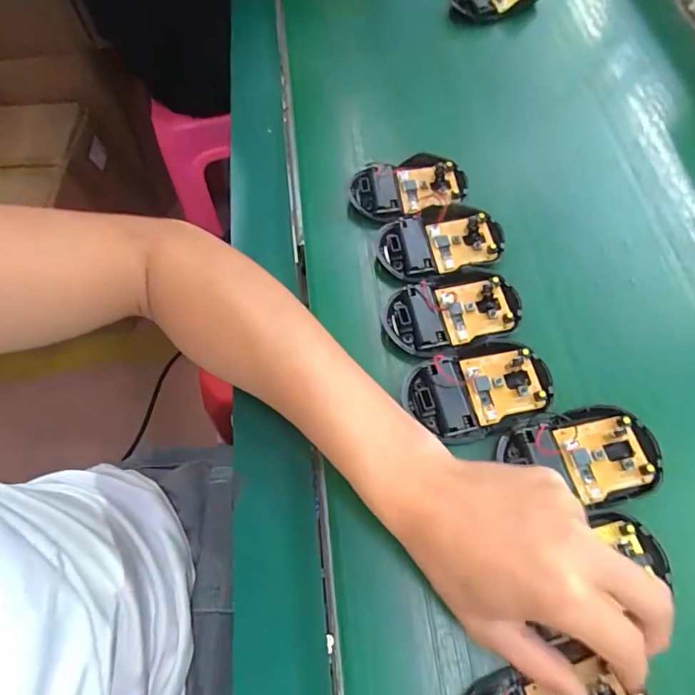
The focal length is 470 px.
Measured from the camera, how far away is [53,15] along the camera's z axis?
94.2cm

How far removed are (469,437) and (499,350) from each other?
64 millimetres

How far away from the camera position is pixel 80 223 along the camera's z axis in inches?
10.89

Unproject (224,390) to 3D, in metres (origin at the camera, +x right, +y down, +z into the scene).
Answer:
(-0.160, 0.056, 0.611)

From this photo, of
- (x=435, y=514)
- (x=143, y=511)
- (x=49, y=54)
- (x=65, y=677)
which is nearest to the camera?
(x=435, y=514)

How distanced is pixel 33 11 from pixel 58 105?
0.19 m

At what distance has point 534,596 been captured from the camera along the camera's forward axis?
192mm

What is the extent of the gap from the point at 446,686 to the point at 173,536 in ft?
0.91

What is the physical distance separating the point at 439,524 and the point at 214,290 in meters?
0.18

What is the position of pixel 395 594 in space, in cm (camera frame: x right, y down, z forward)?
(2.7, 14.0, 26.6)

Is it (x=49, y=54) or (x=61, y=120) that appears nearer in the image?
(x=49, y=54)

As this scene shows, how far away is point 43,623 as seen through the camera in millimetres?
257

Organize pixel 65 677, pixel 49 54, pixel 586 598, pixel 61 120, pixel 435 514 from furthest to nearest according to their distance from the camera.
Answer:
pixel 61 120 → pixel 49 54 → pixel 65 677 → pixel 435 514 → pixel 586 598

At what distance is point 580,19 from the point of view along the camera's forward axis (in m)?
0.50

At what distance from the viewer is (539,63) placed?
21.36 inches

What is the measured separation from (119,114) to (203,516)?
1.05 metres

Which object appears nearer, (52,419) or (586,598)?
(586,598)

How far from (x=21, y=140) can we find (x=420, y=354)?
1.30 metres

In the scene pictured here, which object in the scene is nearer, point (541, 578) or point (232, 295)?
point (541, 578)

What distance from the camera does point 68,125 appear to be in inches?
44.61

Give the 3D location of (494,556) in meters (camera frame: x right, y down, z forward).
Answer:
(0.063, 0.090, 0.202)

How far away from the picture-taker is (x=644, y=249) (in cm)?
36.4

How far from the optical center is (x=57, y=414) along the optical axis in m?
1.11
